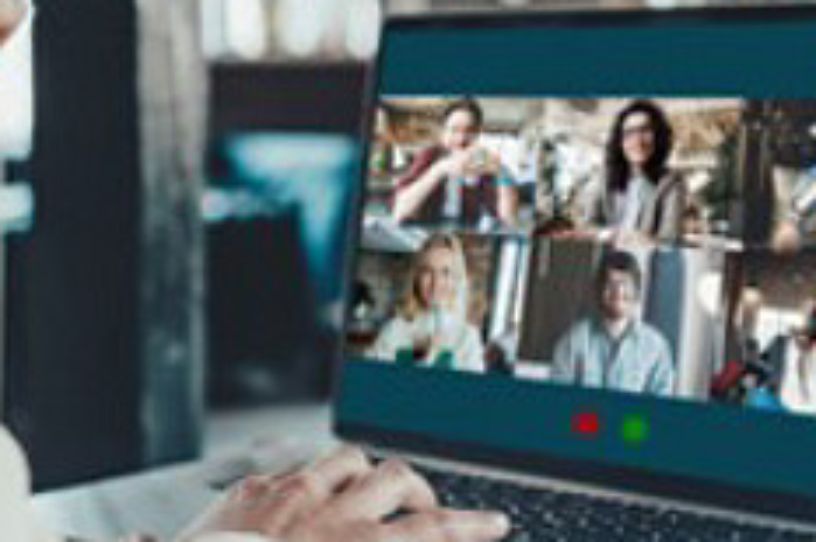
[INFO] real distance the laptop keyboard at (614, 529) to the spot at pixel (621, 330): 0.4 ft
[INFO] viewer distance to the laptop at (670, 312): 4.8 ft
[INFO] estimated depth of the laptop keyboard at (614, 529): 4.7 ft
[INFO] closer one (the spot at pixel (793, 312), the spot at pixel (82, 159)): the spot at pixel (793, 312)
